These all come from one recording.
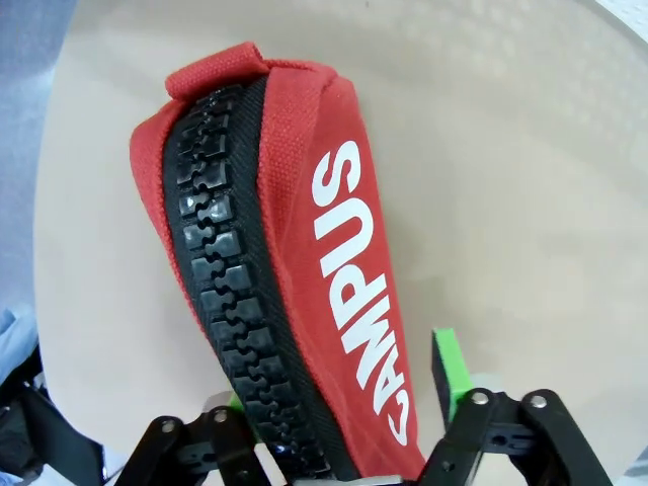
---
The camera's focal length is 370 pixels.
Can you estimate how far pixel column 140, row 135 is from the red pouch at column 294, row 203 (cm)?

5.3 cm.

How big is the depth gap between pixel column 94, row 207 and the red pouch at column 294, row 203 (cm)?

8.1 cm.

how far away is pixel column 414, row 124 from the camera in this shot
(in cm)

16.9 cm.

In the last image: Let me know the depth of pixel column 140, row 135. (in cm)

9.9 cm.

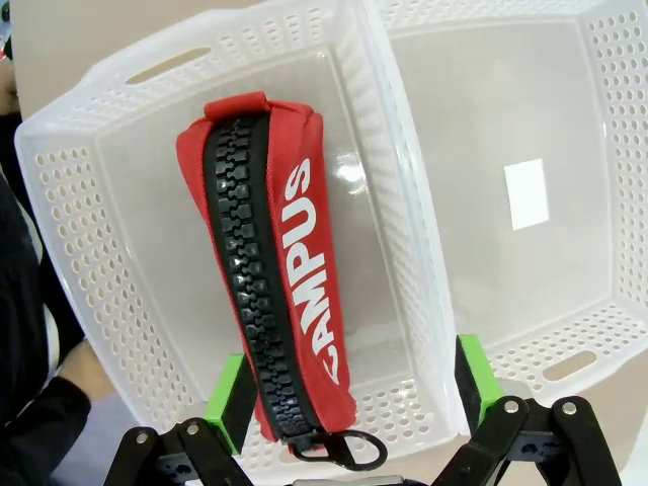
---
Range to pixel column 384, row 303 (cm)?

27.4 cm.

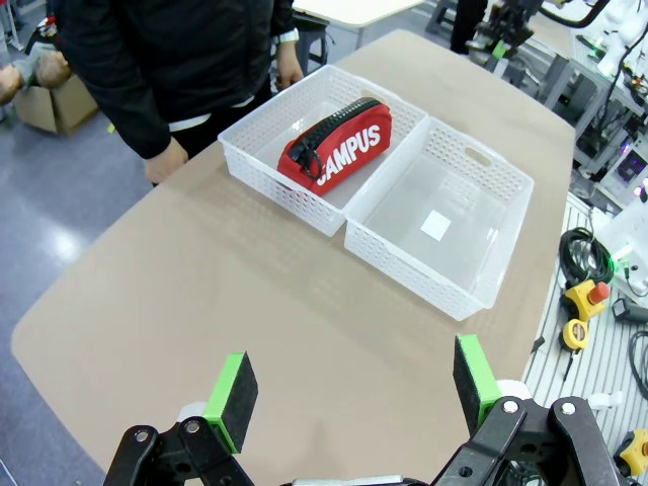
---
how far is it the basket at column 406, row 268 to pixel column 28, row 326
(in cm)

51.7 cm.

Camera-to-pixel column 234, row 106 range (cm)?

70.2 cm.

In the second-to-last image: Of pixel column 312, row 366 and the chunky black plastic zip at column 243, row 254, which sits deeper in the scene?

Pixel column 312, row 366.

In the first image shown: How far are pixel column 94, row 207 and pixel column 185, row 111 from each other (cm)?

12.6 cm.

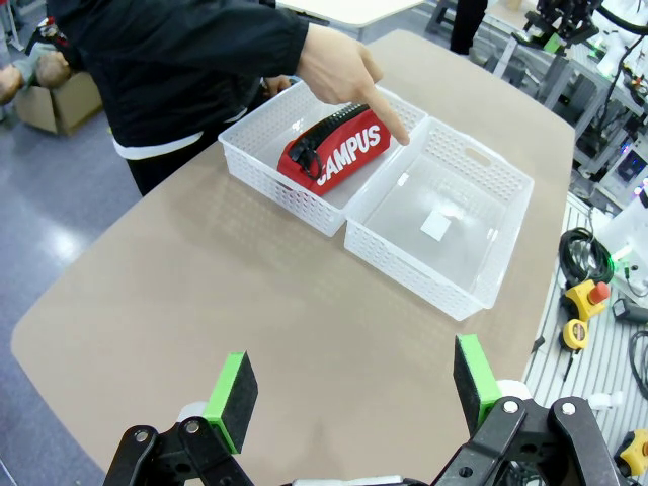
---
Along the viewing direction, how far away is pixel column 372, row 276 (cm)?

49.6 cm.

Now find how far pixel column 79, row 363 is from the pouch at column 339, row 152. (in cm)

46.2 cm.

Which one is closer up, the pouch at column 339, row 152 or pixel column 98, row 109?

The pouch at column 339, row 152.

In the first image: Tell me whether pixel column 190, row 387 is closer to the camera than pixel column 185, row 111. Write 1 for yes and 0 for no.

0

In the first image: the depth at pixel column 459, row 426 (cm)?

8.8 cm.

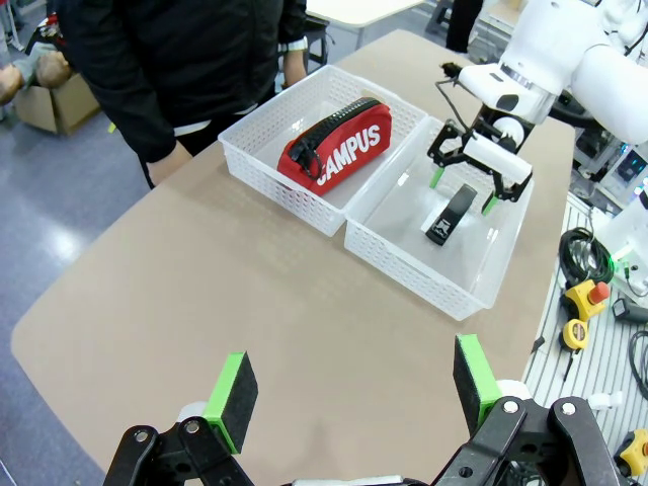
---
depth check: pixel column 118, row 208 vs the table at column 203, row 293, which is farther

Pixel column 118, row 208.

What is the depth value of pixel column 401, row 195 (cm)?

57.8 cm.

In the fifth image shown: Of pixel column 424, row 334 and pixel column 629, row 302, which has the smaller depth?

Pixel column 424, row 334.

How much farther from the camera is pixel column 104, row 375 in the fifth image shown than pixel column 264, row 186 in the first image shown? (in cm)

28.0 cm.

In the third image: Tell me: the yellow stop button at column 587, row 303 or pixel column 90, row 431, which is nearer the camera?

Pixel column 90, row 431.

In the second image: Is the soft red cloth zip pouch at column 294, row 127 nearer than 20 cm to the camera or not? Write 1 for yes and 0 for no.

1

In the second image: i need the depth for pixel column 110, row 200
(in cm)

23.5 cm.

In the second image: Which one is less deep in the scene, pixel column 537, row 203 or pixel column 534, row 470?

Pixel column 537, row 203.

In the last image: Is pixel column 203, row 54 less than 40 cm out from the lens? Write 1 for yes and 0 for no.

0

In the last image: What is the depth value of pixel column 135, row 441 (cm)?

9.6 cm.

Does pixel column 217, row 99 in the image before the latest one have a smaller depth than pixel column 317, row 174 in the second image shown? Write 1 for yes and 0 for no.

0

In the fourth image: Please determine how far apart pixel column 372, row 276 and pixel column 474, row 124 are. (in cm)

47.5 cm.

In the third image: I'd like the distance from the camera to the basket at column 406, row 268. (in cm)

45.6 cm.

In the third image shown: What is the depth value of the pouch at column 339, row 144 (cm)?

51.6 cm.

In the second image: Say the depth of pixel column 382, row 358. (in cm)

28.7 cm.

